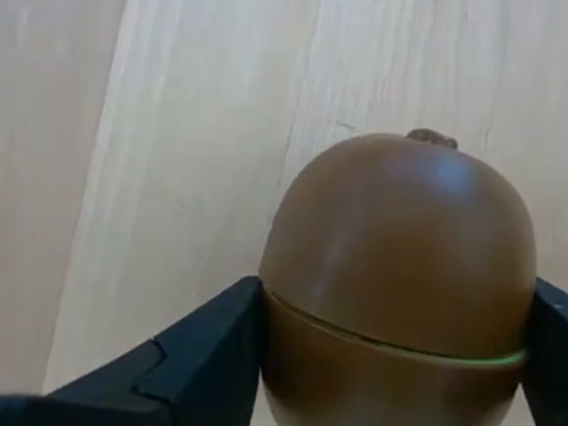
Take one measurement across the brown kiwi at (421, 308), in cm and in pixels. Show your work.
True size ≈ 4.7 cm
Endpoints: (267, 313), (529, 305)
Size in the image = √((529 - 267)² + (313 - 305)²) = 262 px
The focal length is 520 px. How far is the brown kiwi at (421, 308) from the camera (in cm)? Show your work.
Distance from the camera = focal length · true size / size in the image = 520 · 4.7 / 262 = 9.3 cm
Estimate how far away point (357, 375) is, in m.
0.086
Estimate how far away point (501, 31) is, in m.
0.124
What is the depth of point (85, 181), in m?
0.124
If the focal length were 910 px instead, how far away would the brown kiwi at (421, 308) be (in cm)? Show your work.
Distance from the camera = focal length · true size / size in the image = 910 · 4.7 / 262 = 16.3 cm
